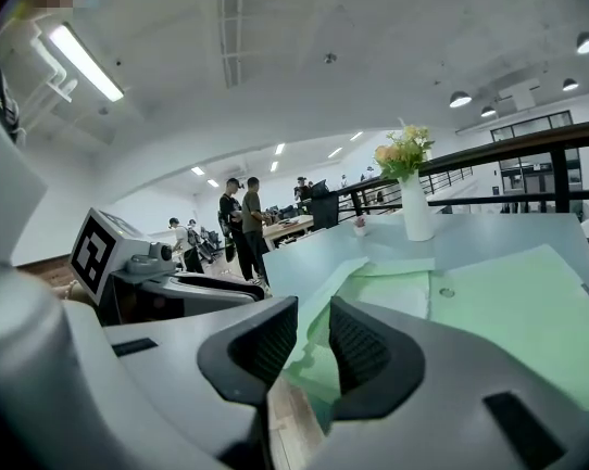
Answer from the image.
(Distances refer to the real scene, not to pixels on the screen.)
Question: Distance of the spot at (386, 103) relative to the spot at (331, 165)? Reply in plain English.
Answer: The distance of the spot at (331, 165) from the spot at (386, 103) is about 2.62 m.

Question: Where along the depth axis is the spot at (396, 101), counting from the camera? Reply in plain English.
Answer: Measured from the camera, the spot at (396, 101) is 2.54 m away.

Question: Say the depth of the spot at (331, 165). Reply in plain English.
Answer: The distance between the lens and the spot at (331, 165) is 5.02 m.

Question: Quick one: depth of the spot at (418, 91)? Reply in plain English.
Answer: The camera sees the spot at (418, 91) at a depth of 2.38 m.

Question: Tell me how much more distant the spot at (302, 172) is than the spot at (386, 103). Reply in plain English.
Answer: In this image, the spot at (302, 172) is behind the spot at (386, 103) by roughly 2.49 m.

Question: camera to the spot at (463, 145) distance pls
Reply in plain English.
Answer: In camera coordinates, the spot at (463, 145) has a depth of 3.00 m.

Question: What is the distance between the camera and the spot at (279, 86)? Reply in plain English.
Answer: The picture puts the spot at (279, 86) at a depth of 2.25 m.

